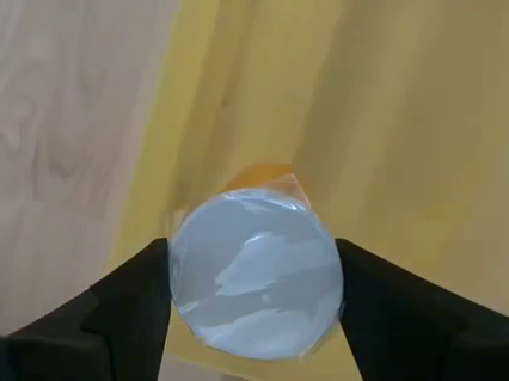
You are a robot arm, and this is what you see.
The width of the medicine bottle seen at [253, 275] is 43 millimetres.
